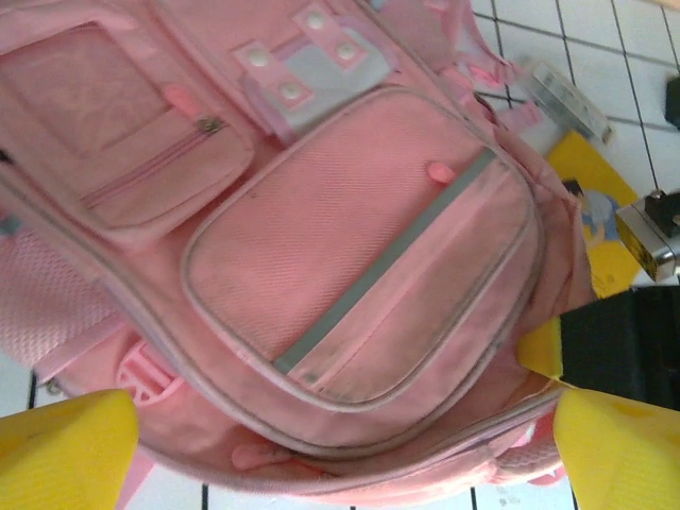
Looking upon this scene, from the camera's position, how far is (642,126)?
505mm

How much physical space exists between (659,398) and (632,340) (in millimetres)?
28

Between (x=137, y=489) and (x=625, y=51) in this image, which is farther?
(x=625, y=51)

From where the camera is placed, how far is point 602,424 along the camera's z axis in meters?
0.08

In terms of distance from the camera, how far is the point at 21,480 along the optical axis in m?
0.06

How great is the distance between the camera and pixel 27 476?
0.06m

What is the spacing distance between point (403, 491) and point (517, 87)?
413 millimetres

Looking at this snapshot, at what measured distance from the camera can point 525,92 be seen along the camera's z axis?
0.45m

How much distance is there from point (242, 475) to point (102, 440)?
13.6cm

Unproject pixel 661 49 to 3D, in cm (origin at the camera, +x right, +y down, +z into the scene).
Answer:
(43.1, -27.8, 55.6)

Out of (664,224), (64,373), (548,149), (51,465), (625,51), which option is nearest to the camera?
(51,465)

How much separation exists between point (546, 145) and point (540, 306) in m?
0.25

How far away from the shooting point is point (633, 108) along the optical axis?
0.51 meters

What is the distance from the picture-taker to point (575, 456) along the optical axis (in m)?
0.09

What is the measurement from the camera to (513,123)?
1.420ft

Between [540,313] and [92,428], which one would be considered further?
[540,313]

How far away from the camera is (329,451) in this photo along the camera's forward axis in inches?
8.24

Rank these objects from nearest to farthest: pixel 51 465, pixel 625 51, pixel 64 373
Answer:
pixel 51 465, pixel 64 373, pixel 625 51

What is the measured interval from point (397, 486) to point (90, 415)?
7.13 inches

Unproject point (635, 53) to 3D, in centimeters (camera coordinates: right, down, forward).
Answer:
(38.4, -26.2, 53.6)

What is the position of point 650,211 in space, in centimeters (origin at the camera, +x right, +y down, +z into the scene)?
(18.0, -2.6, 23.9)

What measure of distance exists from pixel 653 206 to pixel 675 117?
1.299 feet

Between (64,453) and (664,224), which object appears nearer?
(64,453)
